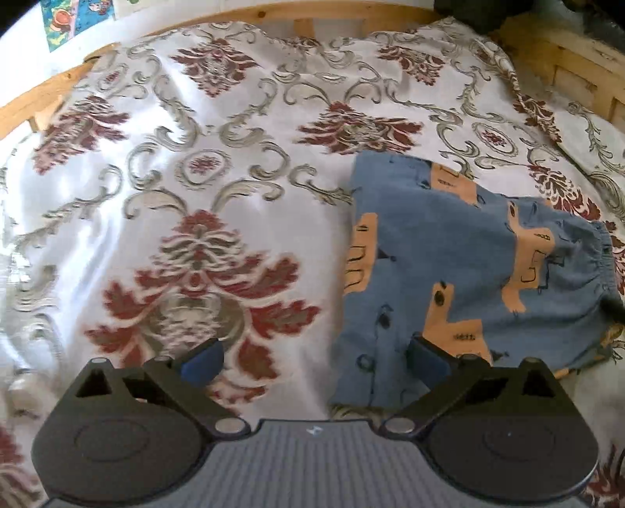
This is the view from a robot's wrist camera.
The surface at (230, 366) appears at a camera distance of 15cm.
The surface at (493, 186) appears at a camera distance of 25cm.
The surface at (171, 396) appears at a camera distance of 7cm.
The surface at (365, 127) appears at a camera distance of 34cm.
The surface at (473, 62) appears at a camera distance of 42cm.
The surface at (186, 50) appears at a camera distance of 38cm.
